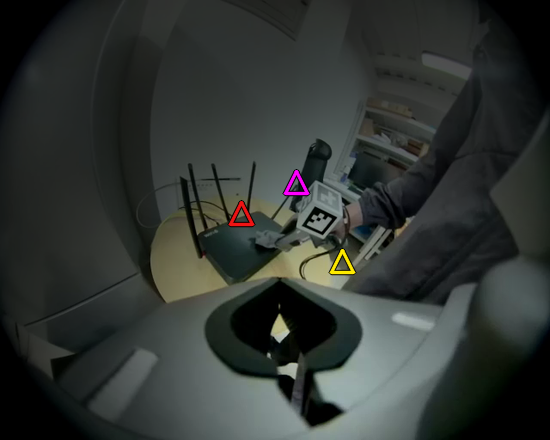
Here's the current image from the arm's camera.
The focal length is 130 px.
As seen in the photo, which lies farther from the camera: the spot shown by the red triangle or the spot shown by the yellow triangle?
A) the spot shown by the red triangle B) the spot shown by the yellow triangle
B

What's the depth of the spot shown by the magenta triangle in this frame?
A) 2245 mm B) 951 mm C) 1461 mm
B

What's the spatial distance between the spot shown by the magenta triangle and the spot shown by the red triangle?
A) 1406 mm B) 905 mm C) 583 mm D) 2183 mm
C

